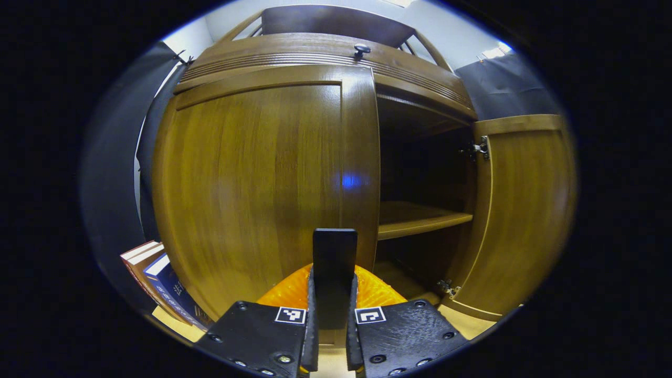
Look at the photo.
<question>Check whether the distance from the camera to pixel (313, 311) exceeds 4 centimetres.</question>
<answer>yep</answer>
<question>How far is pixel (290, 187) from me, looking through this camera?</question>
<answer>roughly 14.9 centimetres</answer>
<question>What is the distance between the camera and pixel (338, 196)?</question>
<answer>roughly 15.0 centimetres</answer>
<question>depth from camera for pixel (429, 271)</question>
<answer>roughly 37.4 centimetres</answer>
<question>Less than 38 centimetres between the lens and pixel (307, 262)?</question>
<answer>yep</answer>
